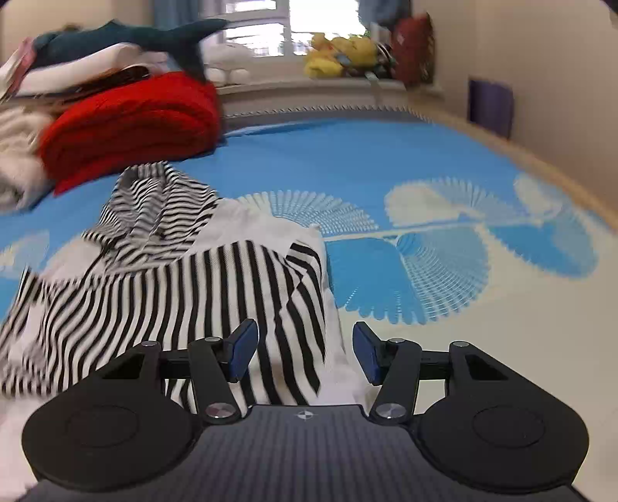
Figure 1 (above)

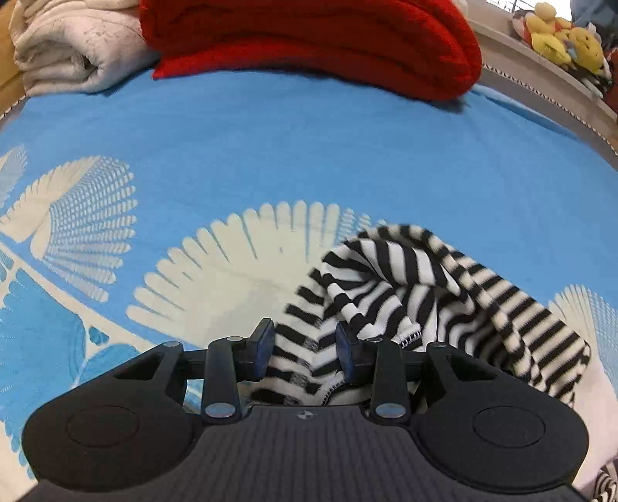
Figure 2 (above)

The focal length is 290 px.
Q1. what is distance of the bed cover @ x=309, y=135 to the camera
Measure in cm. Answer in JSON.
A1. {"value_cm": 34.7}

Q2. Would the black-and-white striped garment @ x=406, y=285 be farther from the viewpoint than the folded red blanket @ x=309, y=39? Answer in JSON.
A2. {"value": false}

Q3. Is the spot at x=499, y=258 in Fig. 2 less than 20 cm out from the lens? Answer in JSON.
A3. {"value": false}

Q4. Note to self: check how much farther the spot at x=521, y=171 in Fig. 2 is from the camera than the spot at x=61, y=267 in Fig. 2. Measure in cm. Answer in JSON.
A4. {"value_cm": 13.0}

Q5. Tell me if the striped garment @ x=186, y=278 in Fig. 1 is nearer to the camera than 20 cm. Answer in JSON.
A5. {"value": false}

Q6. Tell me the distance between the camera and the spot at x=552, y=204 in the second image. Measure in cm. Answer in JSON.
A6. {"value_cm": 31.8}

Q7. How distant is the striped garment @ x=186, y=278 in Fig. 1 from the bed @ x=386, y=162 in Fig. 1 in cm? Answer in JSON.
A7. {"value_cm": 50.5}

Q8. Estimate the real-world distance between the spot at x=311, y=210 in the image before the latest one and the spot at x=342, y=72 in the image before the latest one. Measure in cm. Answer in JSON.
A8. {"value_cm": 112.7}

